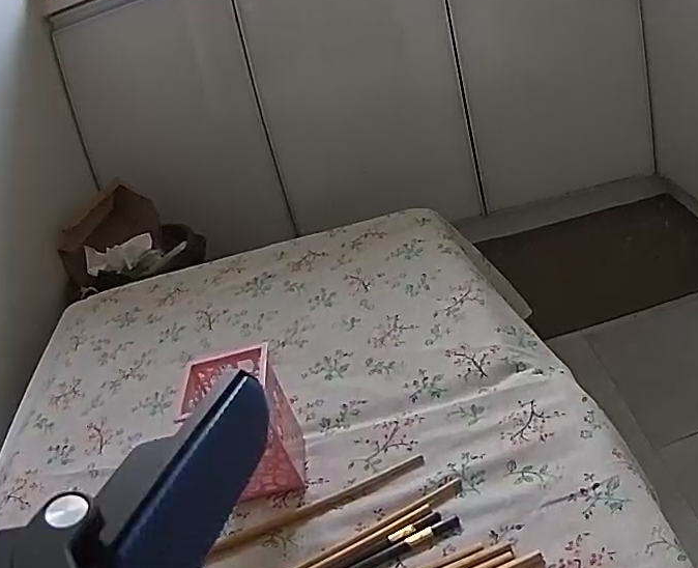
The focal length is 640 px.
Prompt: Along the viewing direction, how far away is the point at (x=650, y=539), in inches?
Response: 14.1

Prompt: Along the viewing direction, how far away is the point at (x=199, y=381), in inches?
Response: 20.5

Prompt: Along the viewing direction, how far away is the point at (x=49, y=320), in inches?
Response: 39.6

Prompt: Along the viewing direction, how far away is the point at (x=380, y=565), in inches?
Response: 16.5

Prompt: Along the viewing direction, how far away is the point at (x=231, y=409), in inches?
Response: 4.3

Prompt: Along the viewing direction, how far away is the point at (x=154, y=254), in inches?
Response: 41.7

